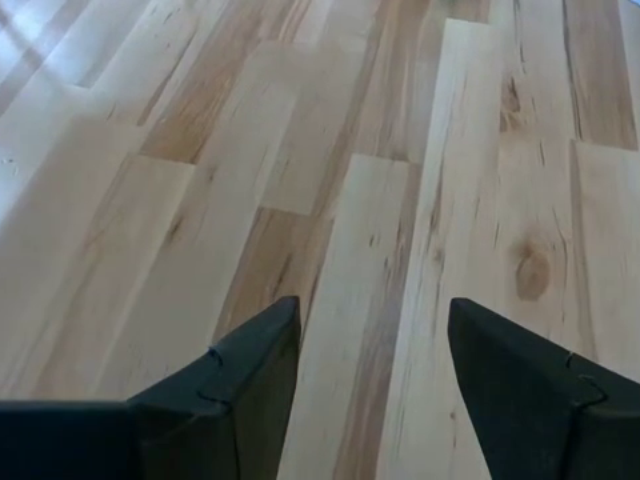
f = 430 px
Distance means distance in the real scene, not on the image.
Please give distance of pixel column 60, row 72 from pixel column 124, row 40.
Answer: About 0.048 m
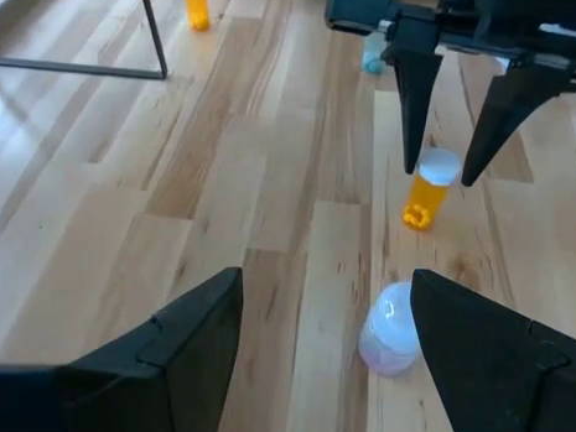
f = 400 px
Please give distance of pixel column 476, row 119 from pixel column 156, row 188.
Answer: About 0.289 m
